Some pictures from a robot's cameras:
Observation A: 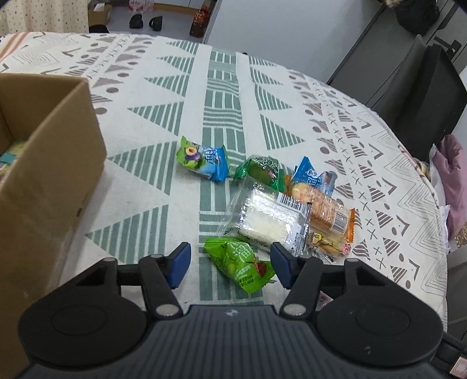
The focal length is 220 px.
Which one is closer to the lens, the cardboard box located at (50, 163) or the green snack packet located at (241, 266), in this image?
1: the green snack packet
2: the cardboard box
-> 2
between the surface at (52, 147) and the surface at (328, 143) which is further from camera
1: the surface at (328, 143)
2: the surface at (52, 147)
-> 1
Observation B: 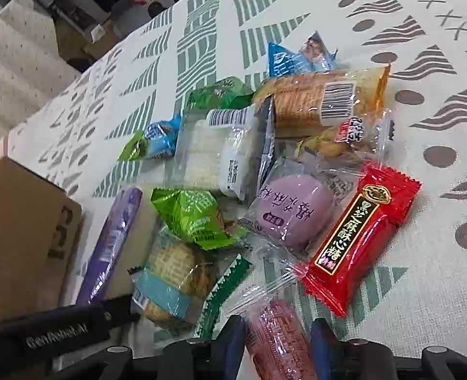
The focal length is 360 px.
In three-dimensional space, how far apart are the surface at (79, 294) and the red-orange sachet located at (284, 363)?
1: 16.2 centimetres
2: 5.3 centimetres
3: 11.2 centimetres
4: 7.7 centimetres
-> 1
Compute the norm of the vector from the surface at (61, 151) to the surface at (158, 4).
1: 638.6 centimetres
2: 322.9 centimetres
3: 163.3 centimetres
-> 3
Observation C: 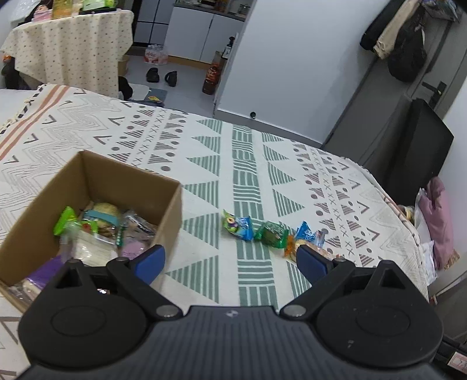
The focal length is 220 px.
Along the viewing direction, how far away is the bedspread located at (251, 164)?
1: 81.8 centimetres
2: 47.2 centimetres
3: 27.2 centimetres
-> 2
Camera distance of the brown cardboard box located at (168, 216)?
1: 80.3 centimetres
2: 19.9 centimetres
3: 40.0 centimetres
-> 2
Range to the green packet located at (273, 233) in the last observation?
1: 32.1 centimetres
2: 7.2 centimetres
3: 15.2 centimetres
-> 1
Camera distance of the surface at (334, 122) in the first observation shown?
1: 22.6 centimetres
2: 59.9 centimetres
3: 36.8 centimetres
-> 3
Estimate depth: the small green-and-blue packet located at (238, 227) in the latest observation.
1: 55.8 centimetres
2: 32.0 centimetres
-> 2
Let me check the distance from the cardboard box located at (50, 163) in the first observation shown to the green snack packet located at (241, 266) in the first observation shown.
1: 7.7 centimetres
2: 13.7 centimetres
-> 2
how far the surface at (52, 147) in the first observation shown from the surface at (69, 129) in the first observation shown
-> 1.7 centimetres
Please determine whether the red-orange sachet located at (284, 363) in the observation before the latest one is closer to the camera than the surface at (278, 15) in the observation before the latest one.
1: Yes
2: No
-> 1
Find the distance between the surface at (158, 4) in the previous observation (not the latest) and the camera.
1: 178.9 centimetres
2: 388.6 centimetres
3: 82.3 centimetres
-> 1
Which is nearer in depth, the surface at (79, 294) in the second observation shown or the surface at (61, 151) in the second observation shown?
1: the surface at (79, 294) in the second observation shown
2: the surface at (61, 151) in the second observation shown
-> 1
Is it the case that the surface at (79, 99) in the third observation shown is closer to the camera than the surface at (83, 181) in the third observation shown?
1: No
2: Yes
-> 1
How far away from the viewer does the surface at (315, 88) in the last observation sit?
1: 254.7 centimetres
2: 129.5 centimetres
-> 2
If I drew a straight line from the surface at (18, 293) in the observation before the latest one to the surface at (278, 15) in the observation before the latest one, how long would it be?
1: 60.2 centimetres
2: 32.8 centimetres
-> 2
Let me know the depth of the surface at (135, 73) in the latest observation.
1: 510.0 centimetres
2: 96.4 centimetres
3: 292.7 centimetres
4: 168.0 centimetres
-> 4
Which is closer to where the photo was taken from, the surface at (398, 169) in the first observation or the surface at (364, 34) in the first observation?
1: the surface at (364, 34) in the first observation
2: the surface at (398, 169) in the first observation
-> 2
